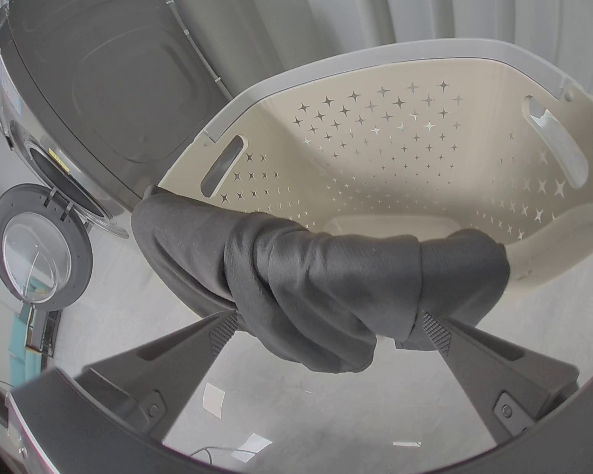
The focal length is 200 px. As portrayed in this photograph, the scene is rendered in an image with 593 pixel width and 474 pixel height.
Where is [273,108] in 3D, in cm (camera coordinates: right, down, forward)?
(-4.3, -20.6, 28.4)

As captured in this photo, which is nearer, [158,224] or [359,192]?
[158,224]

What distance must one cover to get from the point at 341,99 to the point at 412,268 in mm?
269

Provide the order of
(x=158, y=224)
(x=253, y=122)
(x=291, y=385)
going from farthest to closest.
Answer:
(x=291, y=385)
(x=253, y=122)
(x=158, y=224)

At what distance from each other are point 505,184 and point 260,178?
364 mm

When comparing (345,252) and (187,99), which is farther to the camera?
(187,99)

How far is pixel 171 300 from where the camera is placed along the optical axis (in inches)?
26.00

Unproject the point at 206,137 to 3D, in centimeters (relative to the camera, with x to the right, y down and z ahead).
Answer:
(-12.3, -12.9, 23.7)

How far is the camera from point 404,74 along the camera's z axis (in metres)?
0.177

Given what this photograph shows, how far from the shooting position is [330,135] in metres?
0.307

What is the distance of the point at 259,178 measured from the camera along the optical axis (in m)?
0.320

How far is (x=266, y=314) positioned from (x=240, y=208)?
194mm

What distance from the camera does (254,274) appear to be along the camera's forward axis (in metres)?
0.121

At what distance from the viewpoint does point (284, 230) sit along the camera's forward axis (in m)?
0.126

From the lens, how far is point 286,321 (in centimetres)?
14.3

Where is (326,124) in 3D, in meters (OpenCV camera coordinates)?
(0.046, -0.182, 0.289)

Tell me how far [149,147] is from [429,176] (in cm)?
52.9

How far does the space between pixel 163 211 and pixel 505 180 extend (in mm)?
373

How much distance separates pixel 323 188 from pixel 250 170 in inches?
7.24

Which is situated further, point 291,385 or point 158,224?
point 291,385

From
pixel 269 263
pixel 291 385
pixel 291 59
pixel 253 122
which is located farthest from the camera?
pixel 291 59

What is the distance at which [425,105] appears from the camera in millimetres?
199

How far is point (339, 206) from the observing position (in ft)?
1.568
